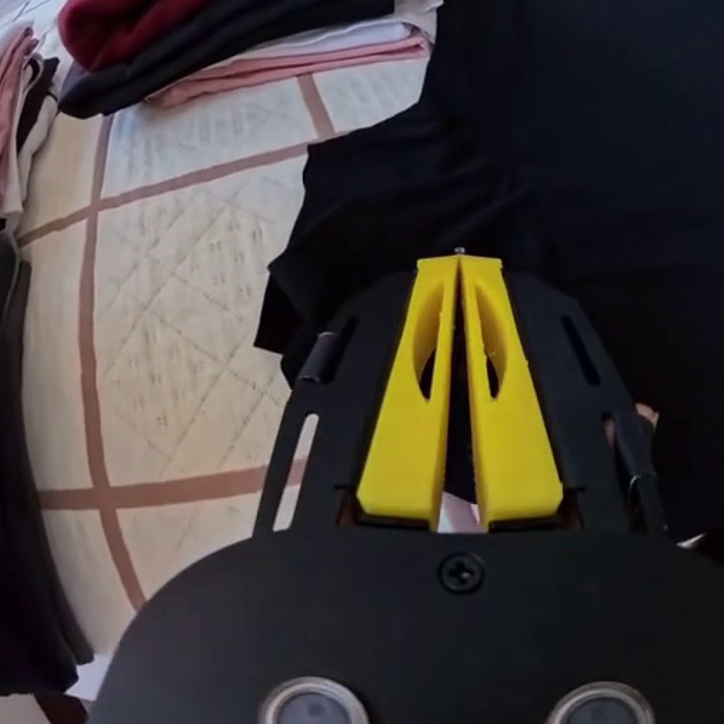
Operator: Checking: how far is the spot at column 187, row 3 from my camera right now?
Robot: Approximately 19.0cm.
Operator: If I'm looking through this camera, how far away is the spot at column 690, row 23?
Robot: Approximately 24.6cm.
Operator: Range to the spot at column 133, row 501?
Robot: Approximately 20.9cm.
